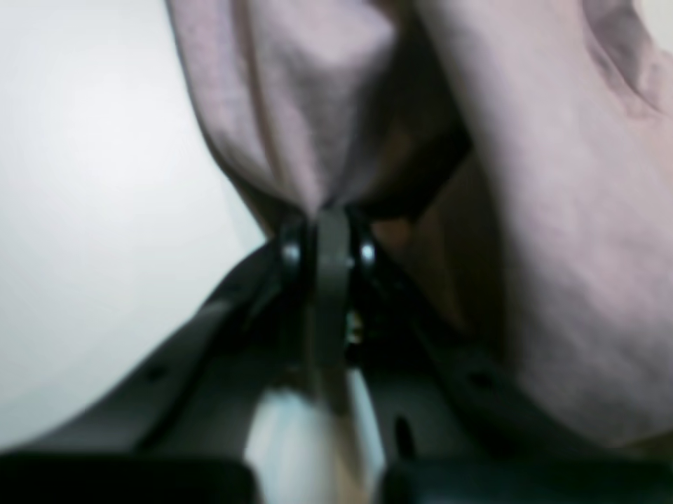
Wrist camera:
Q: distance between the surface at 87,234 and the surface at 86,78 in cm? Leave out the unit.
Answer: 4.6
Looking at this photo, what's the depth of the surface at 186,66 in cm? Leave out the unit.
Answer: 11.4
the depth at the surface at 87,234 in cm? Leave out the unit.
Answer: 10.0
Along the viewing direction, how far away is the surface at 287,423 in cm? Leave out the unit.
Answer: 11.3
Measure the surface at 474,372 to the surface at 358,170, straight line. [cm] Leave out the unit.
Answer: 7.0
